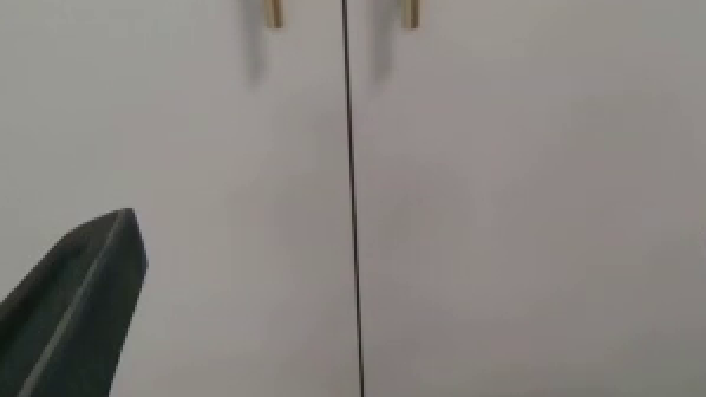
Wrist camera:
Which is the far one, the surface at (277,168) or the surface at (322,360)?
A: the surface at (322,360)
B: the surface at (277,168)
A
Between the surface at (322,360) and the surface at (390,57), what's the distance?
A: 13.5 cm
B: 29.5 cm
C: 139.6 cm
D: 64.1 cm
B
At what distance from the camera does the surface at (489,291) appear?
A: 148.1 cm
B: 96.5 cm
C: 62.8 cm
D: 227.3 cm
C
